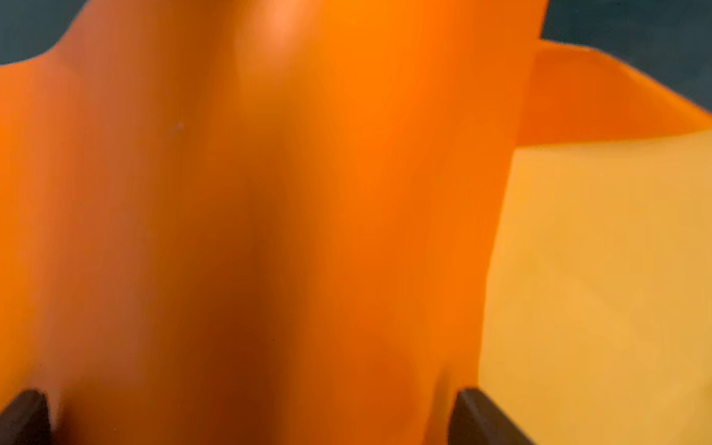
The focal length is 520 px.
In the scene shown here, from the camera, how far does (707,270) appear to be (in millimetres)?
135

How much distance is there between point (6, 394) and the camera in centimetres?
11.1

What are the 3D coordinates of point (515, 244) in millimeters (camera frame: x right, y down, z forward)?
(38, 4, 144)

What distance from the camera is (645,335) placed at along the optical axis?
13.6 cm

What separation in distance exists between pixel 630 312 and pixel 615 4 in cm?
7.2

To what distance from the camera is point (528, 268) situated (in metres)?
0.14

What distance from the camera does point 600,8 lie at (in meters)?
0.14

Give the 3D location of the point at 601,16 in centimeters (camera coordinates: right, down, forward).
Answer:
(6.2, -5.1, 14.4)

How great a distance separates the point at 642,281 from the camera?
5.39 inches

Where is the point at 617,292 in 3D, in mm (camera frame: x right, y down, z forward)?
(58, 13, 138)

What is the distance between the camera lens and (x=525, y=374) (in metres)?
0.14

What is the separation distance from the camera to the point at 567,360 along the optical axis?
0.14 m

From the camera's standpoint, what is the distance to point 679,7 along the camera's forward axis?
0.460 feet
